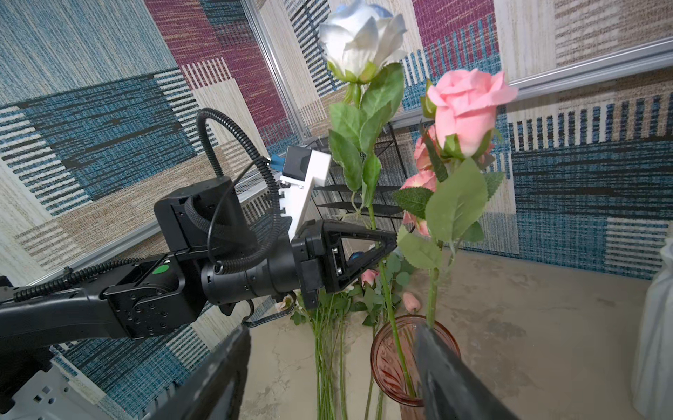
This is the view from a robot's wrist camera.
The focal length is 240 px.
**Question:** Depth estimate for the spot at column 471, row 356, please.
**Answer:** 443 mm.

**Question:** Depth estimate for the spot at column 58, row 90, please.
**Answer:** 511 mm.

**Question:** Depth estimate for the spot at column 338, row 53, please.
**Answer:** 181 mm.

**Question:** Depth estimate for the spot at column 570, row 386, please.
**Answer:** 359 mm.

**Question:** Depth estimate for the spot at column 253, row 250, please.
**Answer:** 265 mm.

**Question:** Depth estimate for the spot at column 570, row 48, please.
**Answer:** 380 mm.

